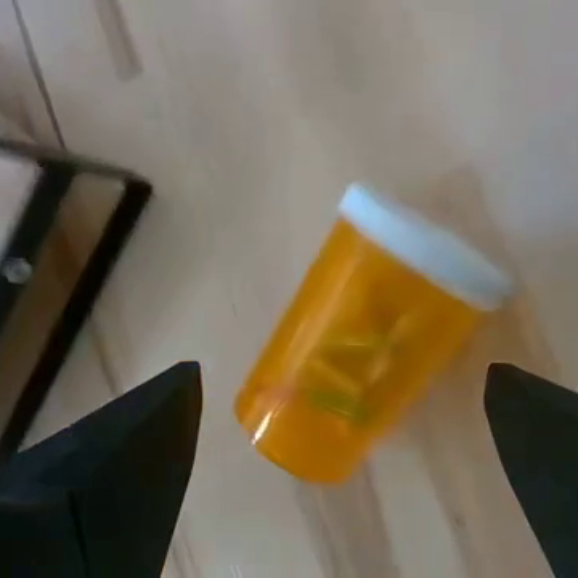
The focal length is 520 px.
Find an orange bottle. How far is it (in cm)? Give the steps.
Position in the image: (366, 357)
Endpoints: (288, 307), (430, 382)
Span in pixels = √((430 − 288)² + (382 − 307)²) = 161 px
True span ≈ 4.0 cm
Distance = focal length × true span / span in pixels = 520 × 4.0 / 161 = 12.9 cm
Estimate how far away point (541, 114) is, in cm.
13.6
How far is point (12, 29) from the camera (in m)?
0.210
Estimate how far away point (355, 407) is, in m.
0.125
